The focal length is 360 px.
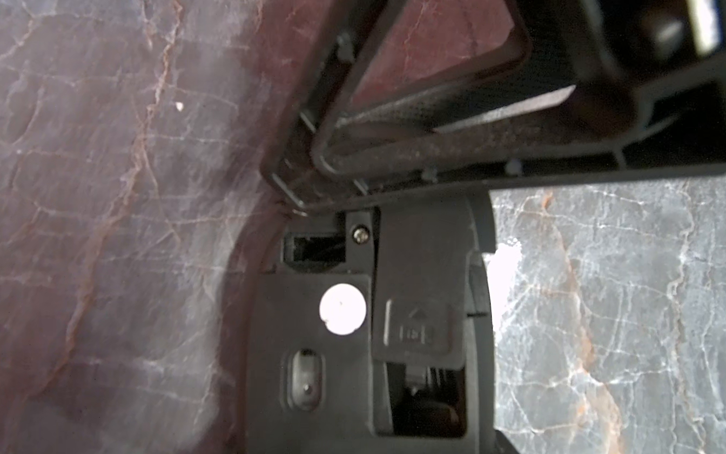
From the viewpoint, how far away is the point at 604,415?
11.2cm

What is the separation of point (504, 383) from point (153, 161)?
0.124m

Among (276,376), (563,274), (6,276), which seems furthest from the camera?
(563,274)

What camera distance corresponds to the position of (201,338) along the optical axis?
102 mm

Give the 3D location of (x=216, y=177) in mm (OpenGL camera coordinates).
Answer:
(-45, 14, -113)

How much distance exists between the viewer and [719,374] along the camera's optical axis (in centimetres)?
12.0

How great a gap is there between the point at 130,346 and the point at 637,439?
154 mm

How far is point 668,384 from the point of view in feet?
0.384

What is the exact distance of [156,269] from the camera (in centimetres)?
10.4

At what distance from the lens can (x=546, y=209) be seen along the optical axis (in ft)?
0.413

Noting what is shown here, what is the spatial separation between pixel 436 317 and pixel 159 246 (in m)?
0.081

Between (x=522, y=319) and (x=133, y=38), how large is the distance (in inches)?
5.93

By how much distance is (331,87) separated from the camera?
0.208ft

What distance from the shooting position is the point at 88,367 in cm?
9.6

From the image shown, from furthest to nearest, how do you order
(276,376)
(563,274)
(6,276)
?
(563,274), (6,276), (276,376)

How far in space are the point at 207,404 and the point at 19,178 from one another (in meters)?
0.081

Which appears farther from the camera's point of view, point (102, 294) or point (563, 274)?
point (563, 274)

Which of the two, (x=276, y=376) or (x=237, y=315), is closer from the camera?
(x=276, y=376)

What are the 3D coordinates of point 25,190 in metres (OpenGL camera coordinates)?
(-0.096, 0.010, -0.105)

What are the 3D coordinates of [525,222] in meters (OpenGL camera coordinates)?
(0.055, 0.001, -0.124)

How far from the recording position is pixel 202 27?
0.406 ft

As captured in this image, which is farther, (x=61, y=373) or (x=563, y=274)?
(x=563, y=274)
